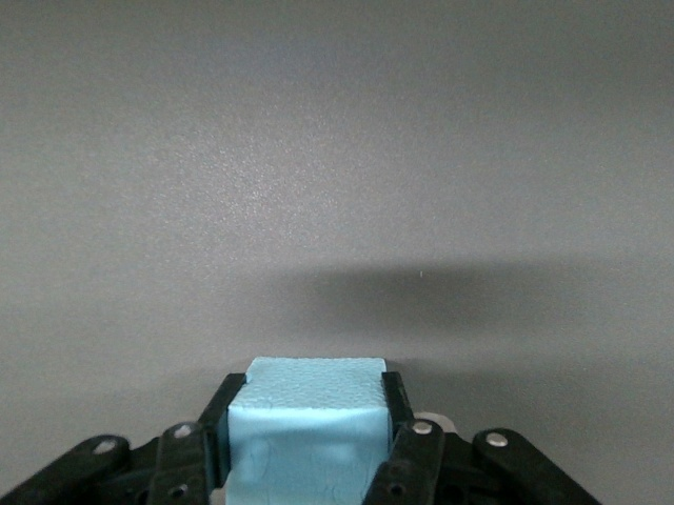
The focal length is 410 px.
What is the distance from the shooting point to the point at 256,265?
0.180 meters

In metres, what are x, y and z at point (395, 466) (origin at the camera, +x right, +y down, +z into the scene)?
(0.012, 0.047, 0.092)

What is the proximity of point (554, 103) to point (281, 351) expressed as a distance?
0.530 feet

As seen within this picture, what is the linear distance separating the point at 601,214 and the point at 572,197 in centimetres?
1.5

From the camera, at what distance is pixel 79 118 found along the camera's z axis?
0.180m

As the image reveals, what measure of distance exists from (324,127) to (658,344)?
0.575ft

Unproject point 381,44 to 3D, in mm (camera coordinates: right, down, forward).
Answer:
(18, -93, 177)

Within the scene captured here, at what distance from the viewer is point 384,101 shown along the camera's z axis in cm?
17.7

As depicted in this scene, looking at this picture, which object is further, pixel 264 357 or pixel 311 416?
pixel 264 357

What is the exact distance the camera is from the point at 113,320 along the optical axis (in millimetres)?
182

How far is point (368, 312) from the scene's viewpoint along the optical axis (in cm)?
18.0

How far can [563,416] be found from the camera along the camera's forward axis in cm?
18.0

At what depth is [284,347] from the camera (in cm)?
18.1

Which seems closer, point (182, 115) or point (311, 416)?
point (311, 416)

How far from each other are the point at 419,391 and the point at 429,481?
9.6 centimetres

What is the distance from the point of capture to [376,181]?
178 millimetres
